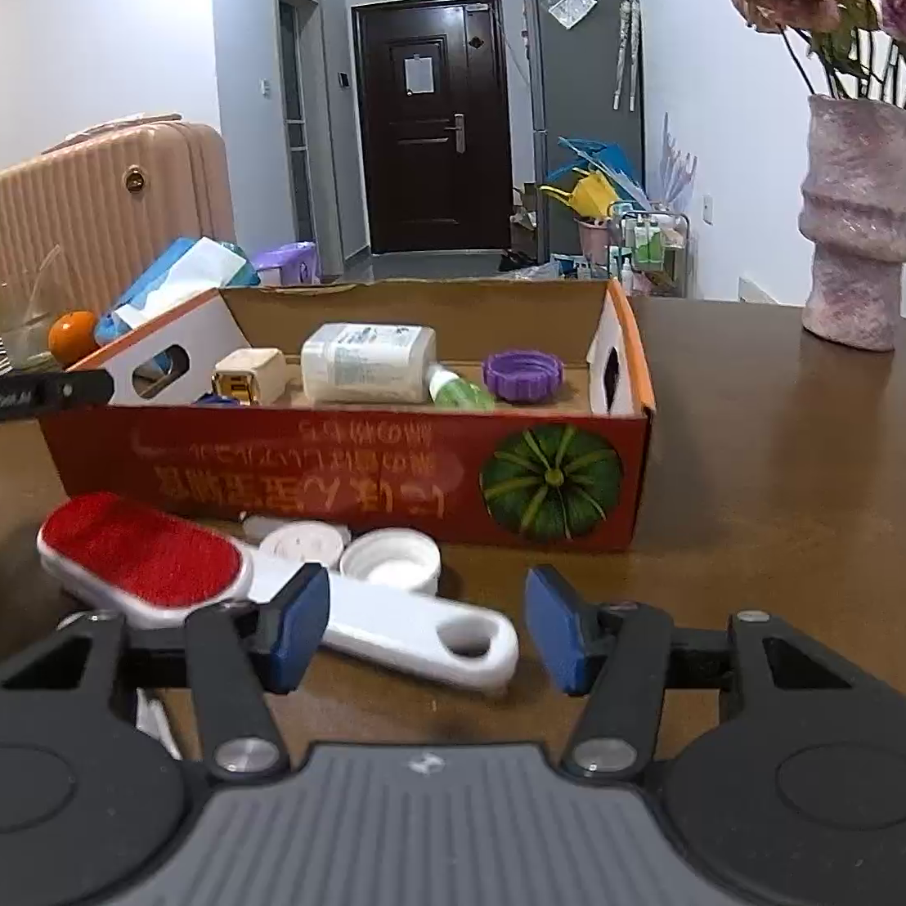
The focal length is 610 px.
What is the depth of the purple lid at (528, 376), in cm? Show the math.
Real span ≈ 5.3 cm
Endpoints: (483, 376), (562, 376)
Span in pixels = 562 - 483 = 79 px
Depth = focal length × real span / span in pixels = 610 × 5.3 / 79 = 40.9 cm
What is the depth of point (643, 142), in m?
2.64
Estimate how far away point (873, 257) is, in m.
0.43
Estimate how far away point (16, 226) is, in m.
0.57
